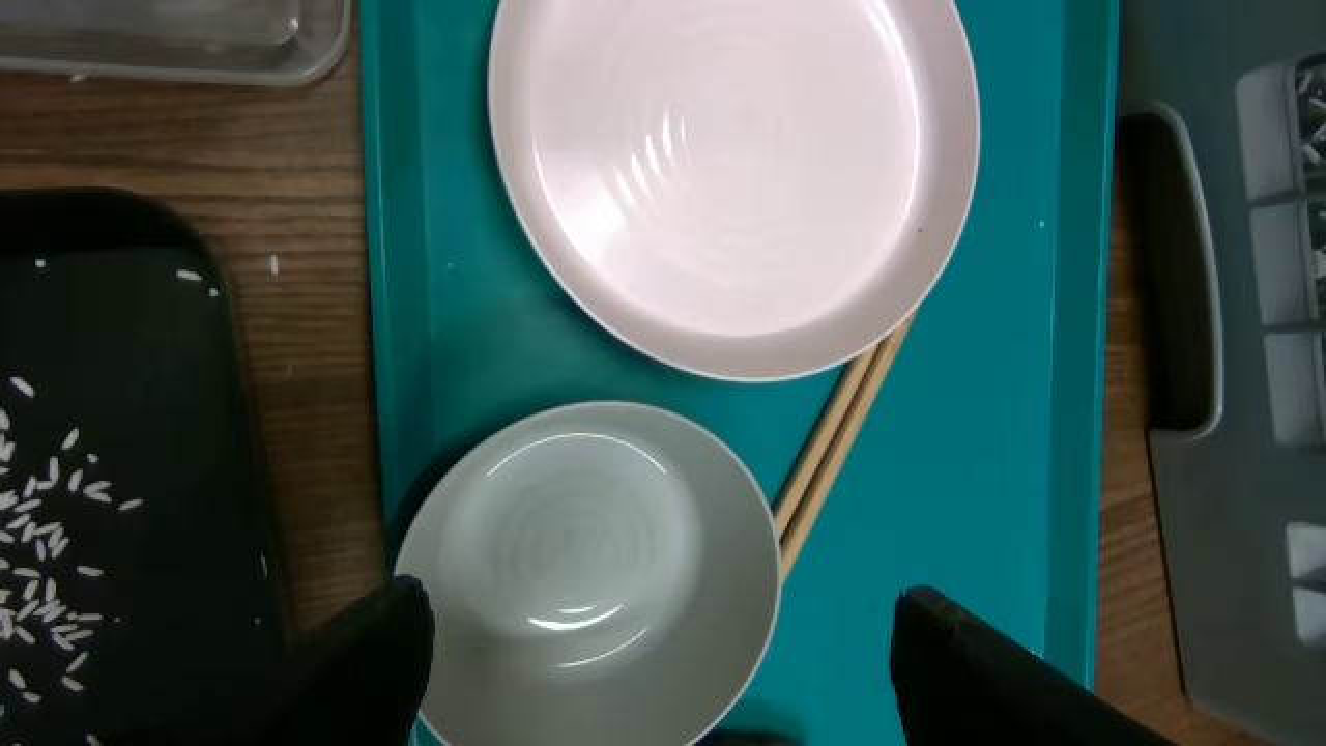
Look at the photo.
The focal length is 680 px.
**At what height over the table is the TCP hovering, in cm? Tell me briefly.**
The tool tip's height over the table is 14.7 cm.

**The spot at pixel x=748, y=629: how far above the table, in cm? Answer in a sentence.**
Measured up from the table, the spot at pixel x=748, y=629 is at 3.6 cm.

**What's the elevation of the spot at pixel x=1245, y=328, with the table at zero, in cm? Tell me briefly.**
The spot at pixel x=1245, y=328 is 3.1 cm above the table.

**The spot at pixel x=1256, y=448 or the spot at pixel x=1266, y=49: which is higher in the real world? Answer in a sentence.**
Of the spot at pixel x=1256, y=448 and the spot at pixel x=1266, y=49, the spot at pixel x=1266, y=49 is higher.

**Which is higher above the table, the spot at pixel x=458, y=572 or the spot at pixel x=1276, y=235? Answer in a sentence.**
Of the spot at pixel x=458, y=572 and the spot at pixel x=1276, y=235, the spot at pixel x=1276, y=235 is higher.

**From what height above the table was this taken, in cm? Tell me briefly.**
The lens's height over the table is 23.7 cm.

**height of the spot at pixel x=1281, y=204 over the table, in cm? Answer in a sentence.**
Relative to the table, the height of the spot at pixel x=1281, y=204 is 4.7 cm.

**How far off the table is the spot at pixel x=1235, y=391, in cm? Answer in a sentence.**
Relative to the table, the height of the spot at pixel x=1235, y=391 is 2.5 cm.

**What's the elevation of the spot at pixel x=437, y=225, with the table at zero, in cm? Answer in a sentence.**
Measured up from the table, the spot at pixel x=437, y=225 is at 0.0 cm.

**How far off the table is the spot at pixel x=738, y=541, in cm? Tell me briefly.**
The spot at pixel x=738, y=541 is 2.8 cm above the table.

